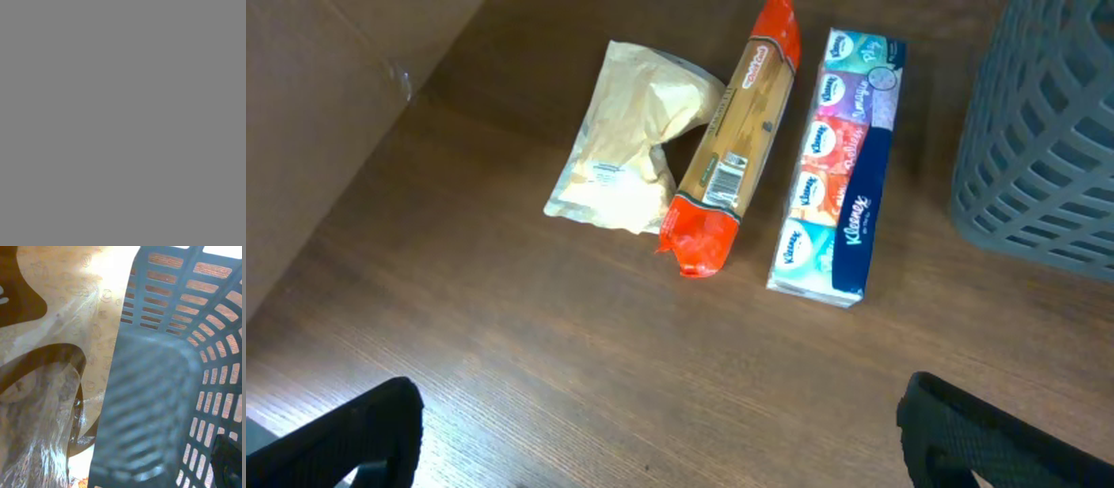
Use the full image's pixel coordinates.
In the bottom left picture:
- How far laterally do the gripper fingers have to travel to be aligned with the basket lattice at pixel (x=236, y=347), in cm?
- right: 13.4 cm
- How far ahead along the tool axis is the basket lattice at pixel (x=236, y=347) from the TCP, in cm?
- about 13.1 cm
